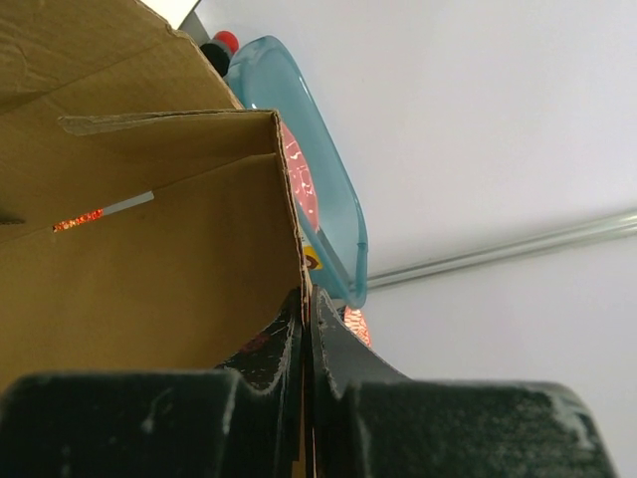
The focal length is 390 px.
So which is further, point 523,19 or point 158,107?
Point 523,19.
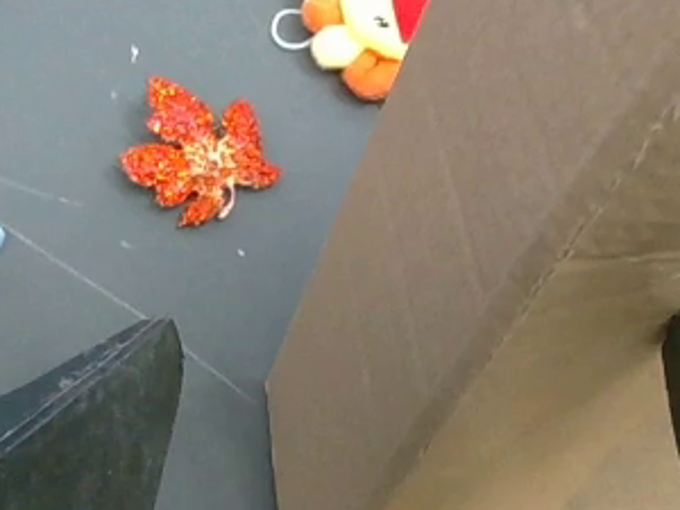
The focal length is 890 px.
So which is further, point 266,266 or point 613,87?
Point 266,266.
